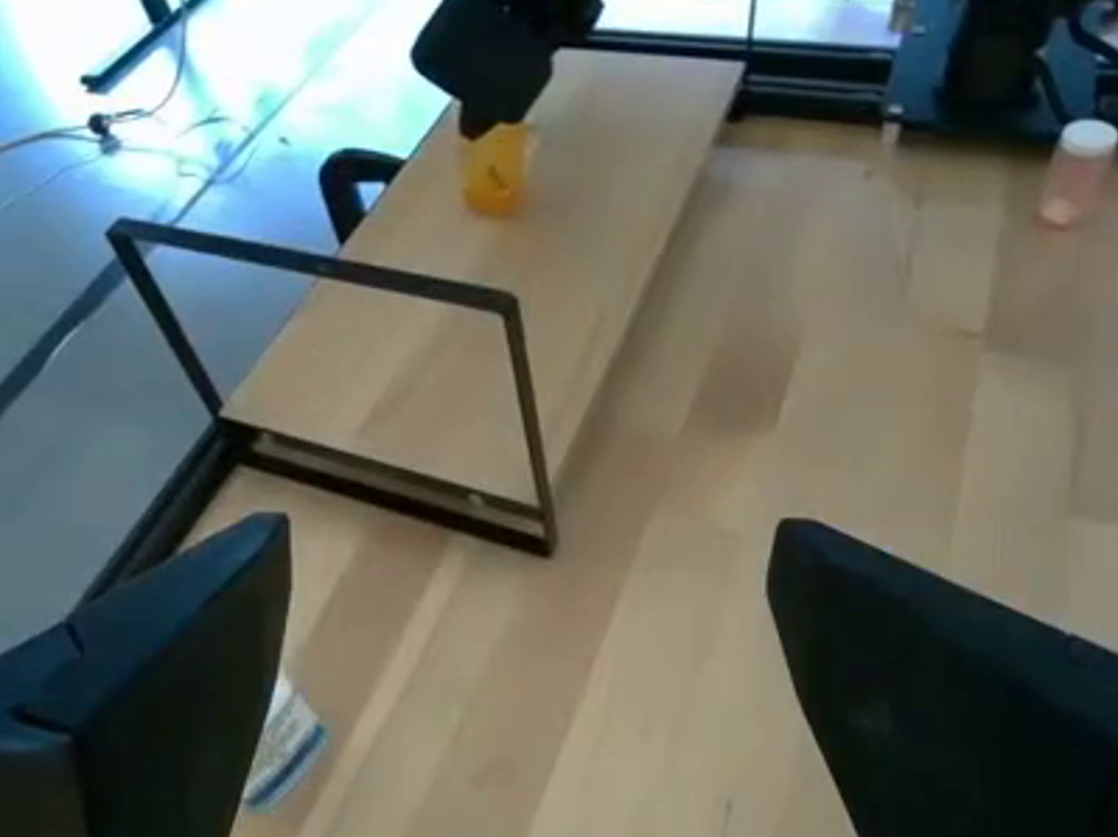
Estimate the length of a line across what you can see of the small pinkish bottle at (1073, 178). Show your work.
Physical span ≈ 6.3 cm
Opposite edges: (1055, 226), (1096, 122)
Span in the image = √((1096 - 1055)² + (226 - 122)²) = 112 px
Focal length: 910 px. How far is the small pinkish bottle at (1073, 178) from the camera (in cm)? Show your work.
Depth = focal length × physical span / span in the image = 910 × 6.3 / 112 = 51.2 cm
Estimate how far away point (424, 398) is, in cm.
49.6
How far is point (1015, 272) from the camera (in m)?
0.54
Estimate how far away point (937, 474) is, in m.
0.46
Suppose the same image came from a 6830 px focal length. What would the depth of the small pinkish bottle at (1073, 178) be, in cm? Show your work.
Depth = focal length × physical span / span in the image = 6830 × 6.3 / 112 = 384.2 cm
